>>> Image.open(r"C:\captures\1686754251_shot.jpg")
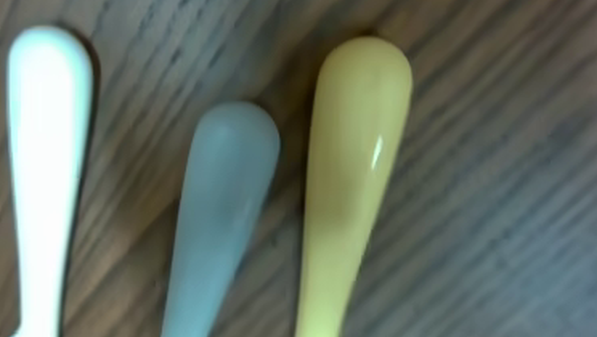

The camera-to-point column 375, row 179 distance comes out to 13.4 cm.
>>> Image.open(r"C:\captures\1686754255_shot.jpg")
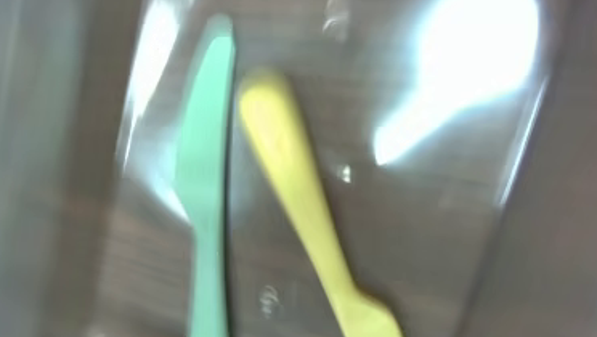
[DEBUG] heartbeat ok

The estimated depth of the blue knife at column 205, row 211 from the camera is 22.7 cm.
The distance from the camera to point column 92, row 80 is 22.5 cm.
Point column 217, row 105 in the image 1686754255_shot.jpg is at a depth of 22.3 cm.
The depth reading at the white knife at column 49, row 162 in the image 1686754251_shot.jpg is 13.5 cm.
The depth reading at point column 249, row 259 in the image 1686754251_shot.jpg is 14.7 cm.
